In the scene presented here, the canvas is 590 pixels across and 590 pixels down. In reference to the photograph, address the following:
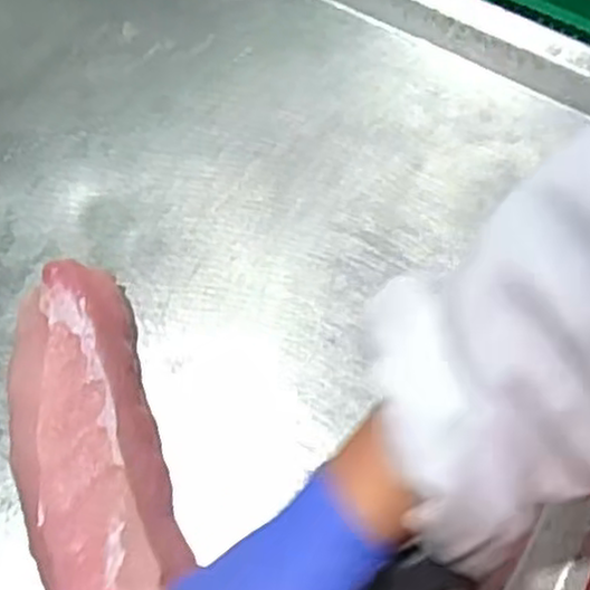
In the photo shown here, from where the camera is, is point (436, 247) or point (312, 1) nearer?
point (436, 247)

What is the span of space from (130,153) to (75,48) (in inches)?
4.52

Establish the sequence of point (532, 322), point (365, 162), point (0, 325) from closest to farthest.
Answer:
point (532, 322) → point (0, 325) → point (365, 162)

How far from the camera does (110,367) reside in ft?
1.784

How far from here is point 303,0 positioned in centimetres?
72.8

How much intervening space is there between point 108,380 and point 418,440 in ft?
0.873

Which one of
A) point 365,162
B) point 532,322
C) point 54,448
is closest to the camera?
point 532,322

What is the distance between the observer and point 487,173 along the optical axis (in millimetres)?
658

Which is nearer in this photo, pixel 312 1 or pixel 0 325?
pixel 0 325

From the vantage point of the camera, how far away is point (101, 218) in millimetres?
645

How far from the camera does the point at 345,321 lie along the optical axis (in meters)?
0.599

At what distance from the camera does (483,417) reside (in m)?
0.331

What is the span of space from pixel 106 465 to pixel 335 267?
0.221m

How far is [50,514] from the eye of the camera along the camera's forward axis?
1.646 feet

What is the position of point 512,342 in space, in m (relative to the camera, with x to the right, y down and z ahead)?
(0.088, 0.019, 0.337)

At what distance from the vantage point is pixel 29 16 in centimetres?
72.4

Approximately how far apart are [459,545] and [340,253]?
1.029 ft

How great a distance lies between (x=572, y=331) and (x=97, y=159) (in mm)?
450

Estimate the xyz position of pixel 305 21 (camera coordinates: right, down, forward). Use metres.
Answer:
(0.009, -0.235, 0.723)

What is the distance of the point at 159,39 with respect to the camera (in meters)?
0.707

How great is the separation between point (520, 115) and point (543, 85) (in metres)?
0.033

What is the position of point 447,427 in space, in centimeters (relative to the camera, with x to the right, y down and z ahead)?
(6.0, 5.2, 32.8)

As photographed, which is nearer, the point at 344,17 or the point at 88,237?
the point at 88,237
